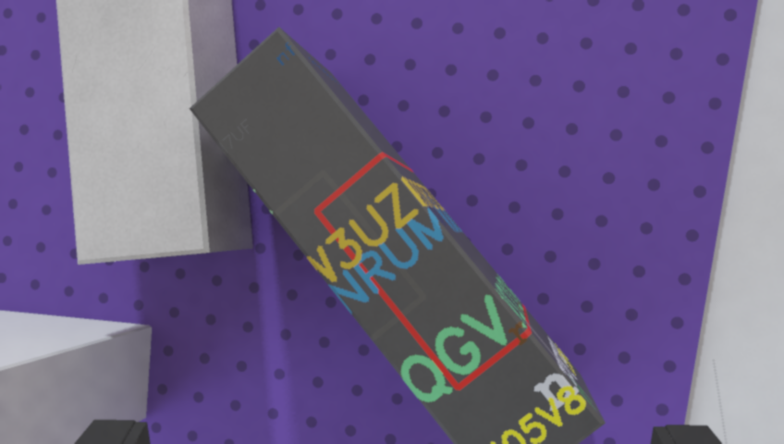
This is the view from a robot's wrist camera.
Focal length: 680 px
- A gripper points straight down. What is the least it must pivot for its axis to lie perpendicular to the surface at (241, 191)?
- 90 degrees
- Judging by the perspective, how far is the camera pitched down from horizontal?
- 81 degrees
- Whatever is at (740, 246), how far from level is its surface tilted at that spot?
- 0 degrees
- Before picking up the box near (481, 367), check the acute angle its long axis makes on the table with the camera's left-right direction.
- 50 degrees
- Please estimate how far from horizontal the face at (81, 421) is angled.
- 90 degrees
